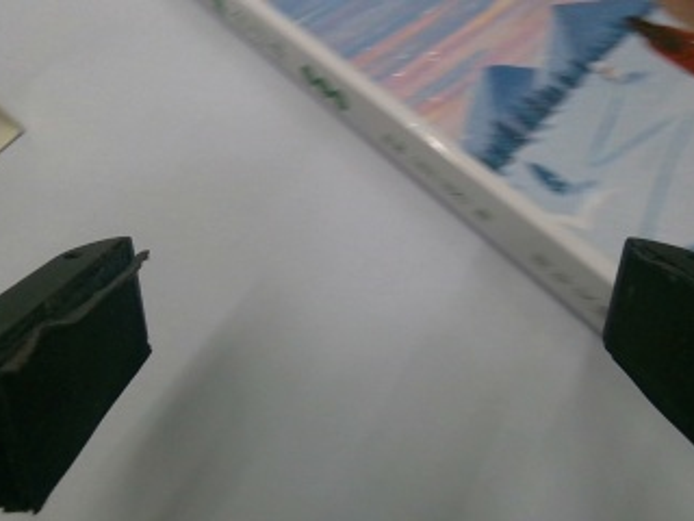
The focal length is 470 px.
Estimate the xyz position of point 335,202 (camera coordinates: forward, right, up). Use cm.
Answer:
(13.8, -0.4, 1.7)

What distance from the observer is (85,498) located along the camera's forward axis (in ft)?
0.338

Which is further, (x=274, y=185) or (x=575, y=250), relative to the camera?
(x=274, y=185)

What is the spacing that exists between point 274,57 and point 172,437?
4.86 inches

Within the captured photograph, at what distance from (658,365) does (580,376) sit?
0.145ft

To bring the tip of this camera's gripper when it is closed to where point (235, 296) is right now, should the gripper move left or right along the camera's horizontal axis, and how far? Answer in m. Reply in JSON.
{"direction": "left", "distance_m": 0.039}

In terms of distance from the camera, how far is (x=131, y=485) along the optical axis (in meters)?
0.104

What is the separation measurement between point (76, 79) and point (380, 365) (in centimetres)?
14.0

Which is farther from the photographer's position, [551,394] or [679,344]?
[551,394]

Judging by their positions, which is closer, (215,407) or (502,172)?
(215,407)

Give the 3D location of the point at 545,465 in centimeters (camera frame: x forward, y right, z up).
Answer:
(10.8, 4.6, -4.7)

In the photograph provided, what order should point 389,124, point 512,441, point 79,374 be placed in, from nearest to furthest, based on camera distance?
point 79,374, point 512,441, point 389,124

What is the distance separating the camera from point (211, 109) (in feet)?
0.503

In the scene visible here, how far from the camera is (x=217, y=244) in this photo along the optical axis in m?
0.131

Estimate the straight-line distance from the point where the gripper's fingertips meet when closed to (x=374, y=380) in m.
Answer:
0.028

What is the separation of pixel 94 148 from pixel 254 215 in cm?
5.7

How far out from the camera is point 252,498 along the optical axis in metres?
0.104

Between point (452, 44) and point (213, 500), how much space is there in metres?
0.156

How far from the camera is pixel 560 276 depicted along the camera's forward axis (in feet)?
0.404

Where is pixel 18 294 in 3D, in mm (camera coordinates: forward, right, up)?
(64, -45, -5)

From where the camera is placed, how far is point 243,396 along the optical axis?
11.3cm

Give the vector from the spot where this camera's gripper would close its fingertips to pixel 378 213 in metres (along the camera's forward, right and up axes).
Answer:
(0.025, 0.000, 0.015)

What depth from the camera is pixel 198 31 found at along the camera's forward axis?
17.0cm

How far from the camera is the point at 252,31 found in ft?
0.525

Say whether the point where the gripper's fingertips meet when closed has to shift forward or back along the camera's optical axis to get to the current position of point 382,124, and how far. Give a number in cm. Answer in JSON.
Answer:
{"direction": "forward", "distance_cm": 3.0}

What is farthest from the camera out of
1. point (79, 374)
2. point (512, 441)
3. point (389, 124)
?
point (389, 124)

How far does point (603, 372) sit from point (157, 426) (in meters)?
0.110
